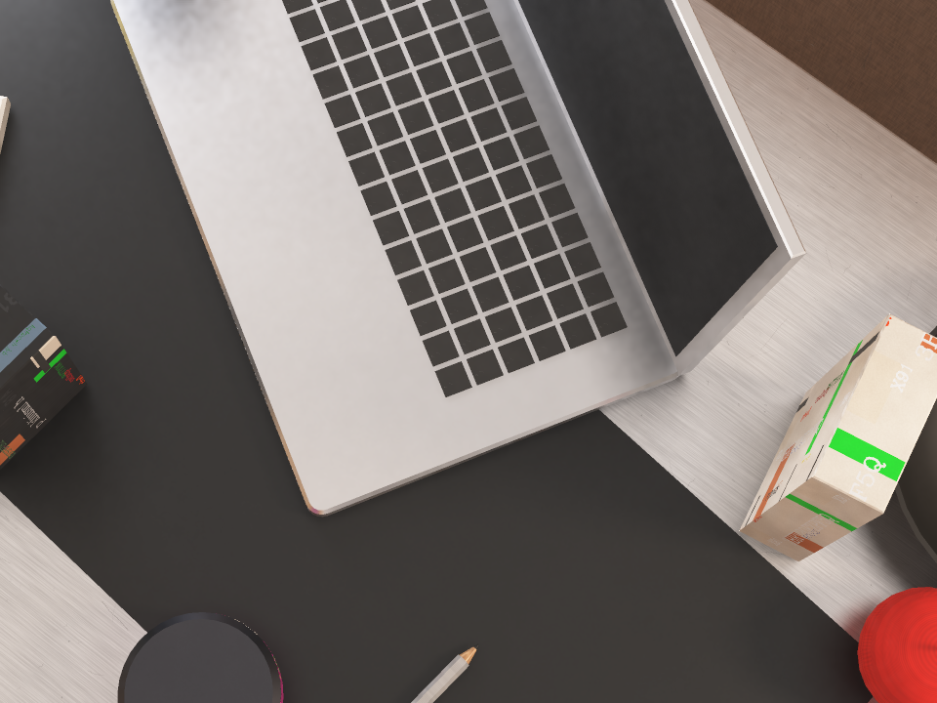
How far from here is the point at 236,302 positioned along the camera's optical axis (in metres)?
1.027

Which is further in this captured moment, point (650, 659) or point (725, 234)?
point (650, 659)

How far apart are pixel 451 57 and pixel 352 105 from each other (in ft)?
0.215

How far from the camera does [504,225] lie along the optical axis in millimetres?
1045

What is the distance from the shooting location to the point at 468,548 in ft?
3.321

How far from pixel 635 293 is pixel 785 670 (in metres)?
0.225

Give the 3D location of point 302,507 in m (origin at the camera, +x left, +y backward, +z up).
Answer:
(0.092, -1.013, -0.086)

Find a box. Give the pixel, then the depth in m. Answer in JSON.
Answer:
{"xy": [847, 442], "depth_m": 0.859}

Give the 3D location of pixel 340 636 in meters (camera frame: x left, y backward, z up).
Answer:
(0.070, -0.997, -0.155)

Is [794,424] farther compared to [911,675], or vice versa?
[794,424]

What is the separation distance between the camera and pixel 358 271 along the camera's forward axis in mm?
1035

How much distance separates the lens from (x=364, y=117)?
41.63 inches

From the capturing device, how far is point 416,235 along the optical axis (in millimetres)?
1042

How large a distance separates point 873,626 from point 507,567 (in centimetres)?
19.9

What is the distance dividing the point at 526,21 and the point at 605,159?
10.7cm

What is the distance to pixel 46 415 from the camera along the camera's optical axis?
1.003m

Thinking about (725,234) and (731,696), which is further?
(731,696)

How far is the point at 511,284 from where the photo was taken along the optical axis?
1.037 metres
